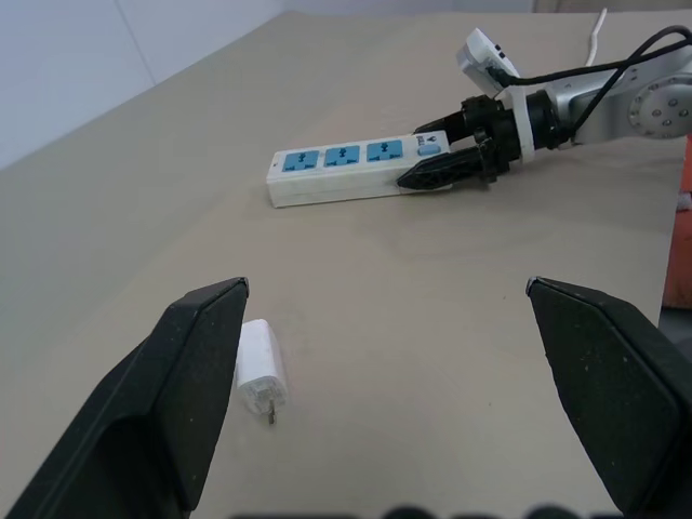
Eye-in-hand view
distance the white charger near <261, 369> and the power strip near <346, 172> about 206 mm
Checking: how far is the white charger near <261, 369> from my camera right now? about 243 mm
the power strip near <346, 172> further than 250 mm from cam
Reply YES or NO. YES
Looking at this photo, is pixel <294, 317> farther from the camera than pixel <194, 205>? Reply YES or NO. NO
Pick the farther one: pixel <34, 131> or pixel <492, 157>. pixel <34, 131>
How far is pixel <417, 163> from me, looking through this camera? about 372 mm
